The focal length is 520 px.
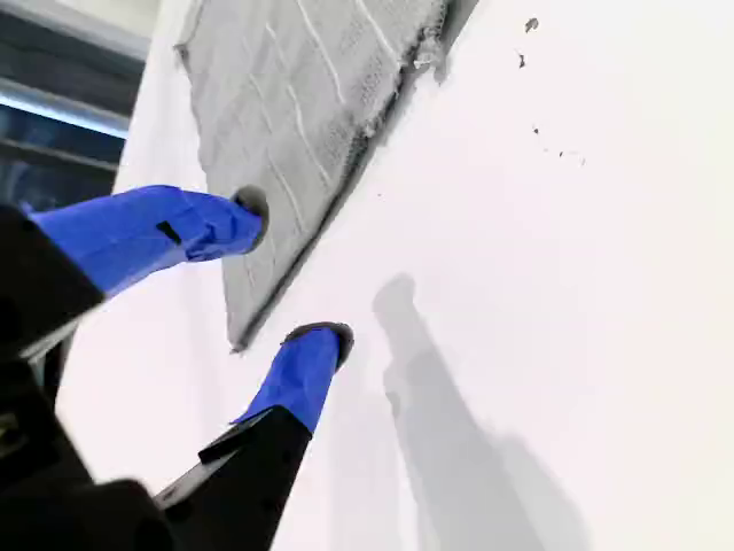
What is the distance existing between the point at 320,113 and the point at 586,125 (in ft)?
0.386

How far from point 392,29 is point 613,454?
141 mm

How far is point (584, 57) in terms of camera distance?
0.119m

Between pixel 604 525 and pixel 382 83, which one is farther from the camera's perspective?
pixel 382 83

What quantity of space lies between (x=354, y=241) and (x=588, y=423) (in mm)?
99

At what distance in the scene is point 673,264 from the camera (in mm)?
98

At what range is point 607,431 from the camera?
0.335ft

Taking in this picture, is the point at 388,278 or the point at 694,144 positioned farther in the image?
the point at 388,278

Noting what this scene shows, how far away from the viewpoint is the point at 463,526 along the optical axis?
12.5 centimetres

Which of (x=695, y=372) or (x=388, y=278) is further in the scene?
(x=388, y=278)

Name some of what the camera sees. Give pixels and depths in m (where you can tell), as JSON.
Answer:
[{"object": "towel", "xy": [288, 103]}, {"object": "frayed tuft", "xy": [430, 52], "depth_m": 0.158}]

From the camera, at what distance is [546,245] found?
119 millimetres

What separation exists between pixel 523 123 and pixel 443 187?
2.9cm

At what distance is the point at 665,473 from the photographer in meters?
0.093

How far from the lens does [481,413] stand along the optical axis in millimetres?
126

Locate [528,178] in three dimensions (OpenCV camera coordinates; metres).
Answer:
(0.038, -0.023, 0.126)

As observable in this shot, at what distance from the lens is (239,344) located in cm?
23.9

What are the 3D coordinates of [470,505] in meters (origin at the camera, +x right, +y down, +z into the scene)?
(0.024, 0.055, 0.124)
